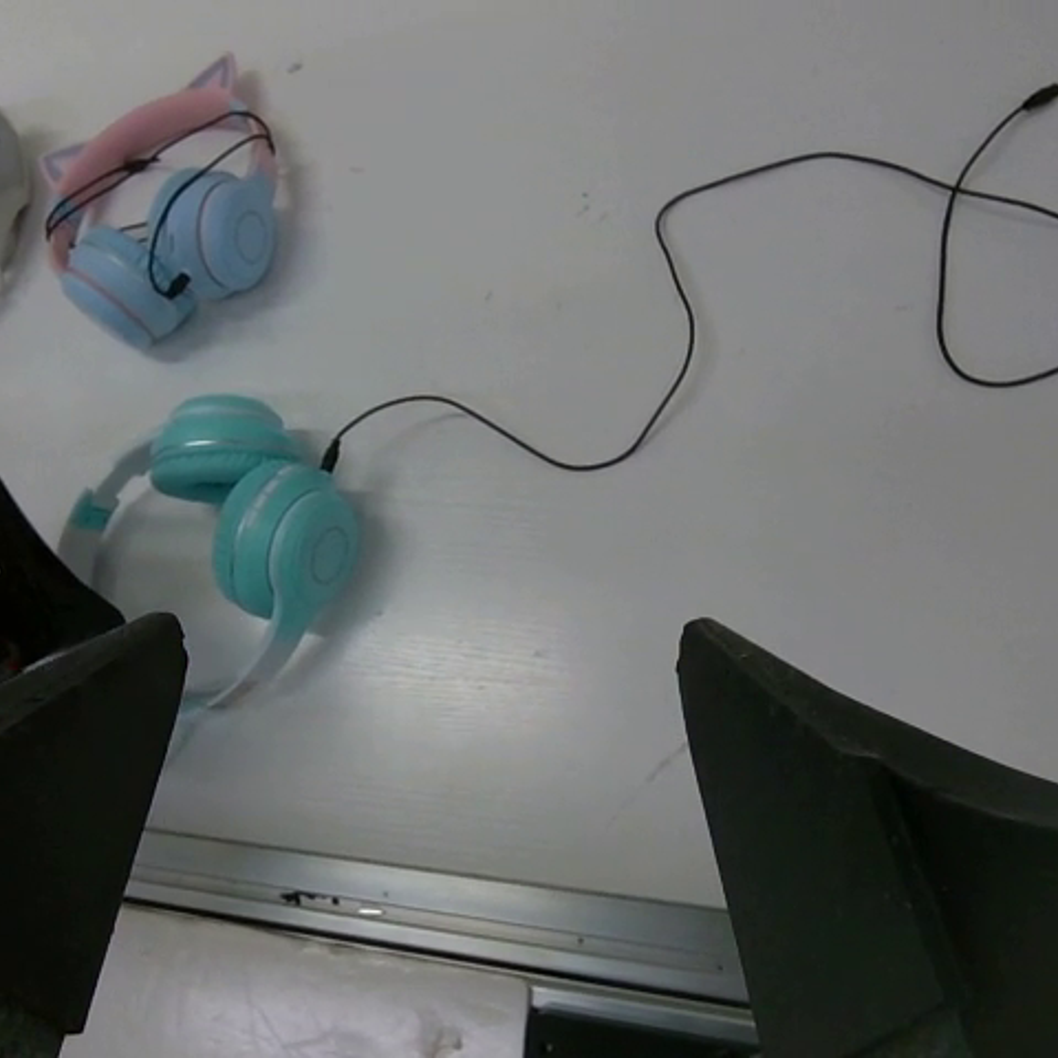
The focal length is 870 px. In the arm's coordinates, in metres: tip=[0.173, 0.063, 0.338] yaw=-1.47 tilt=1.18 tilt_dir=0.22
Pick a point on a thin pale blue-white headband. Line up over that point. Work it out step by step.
Thin pale blue-white headband: pixel (274, 651)
Going straight down, the gripper lands at: (640, 736)
Gap right in the picture ≈ -0.198 m
Gap up in the picture ≈ 0.048 m
Picture right, in the arm's axes = (cos(yaw), sin(yaw)) = (cos(-1.47), sin(-1.47)) = (0.101, -0.995)
Picture up, in the arm's axes = (-sin(yaw), cos(yaw)) = (0.995, 0.101)
Move = gap right × picture right + gap up × picture up = -0.198 × (0.101, -0.995) + 0.048 × (0.995, 0.101) = (0.028, 0.202) m
Goal = tip + move = (0.173, 0.063) + (0.028, 0.202) = (0.201, 0.265) m
Length of the move = √(0.028² + 0.202²) = 0.204 m
Lined up before moving (within 0.02 m)? 0.204 ≥ 0.02, so no
